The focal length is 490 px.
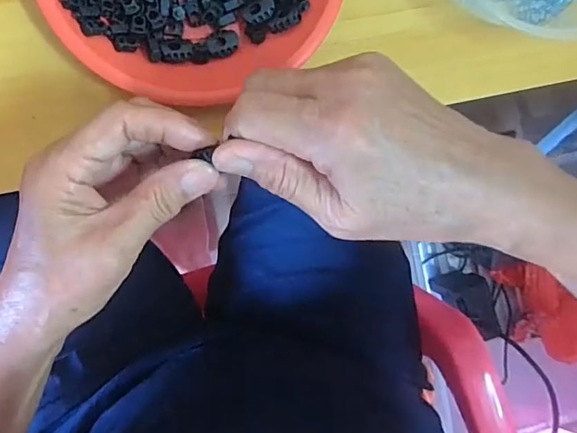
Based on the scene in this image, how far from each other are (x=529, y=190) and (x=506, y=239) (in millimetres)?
24

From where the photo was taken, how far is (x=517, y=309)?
2.511 feet

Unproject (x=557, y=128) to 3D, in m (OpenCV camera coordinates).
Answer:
(0.480, -0.170, 0.956)

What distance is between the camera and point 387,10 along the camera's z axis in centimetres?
34.6

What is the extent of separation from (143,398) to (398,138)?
1.004 ft

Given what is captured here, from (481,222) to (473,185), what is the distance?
0.017 meters

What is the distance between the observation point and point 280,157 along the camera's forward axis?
21.1 centimetres

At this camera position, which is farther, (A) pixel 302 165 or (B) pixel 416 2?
(B) pixel 416 2

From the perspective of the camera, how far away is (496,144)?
0.751 feet

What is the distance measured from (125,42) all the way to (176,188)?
116 mm

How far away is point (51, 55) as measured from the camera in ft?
0.916

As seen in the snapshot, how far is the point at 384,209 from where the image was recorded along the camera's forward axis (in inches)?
8.31

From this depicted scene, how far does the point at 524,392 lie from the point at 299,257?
1.371ft

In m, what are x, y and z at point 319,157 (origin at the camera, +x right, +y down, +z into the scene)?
(0.012, -0.026, 0.202)

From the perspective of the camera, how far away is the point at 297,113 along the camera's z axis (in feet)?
0.657

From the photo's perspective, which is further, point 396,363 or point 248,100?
point 396,363

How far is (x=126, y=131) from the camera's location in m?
0.207

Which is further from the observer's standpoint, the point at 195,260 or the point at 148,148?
the point at 195,260

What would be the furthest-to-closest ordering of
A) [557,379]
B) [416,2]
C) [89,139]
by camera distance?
1. [557,379]
2. [416,2]
3. [89,139]

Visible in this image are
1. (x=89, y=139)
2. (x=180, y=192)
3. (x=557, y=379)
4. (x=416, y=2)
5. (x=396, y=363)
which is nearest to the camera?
(x=89, y=139)

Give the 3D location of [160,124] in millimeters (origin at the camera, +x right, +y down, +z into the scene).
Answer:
(-59, -42, 211)

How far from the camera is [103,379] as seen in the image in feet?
1.381

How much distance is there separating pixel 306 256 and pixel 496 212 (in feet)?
0.852
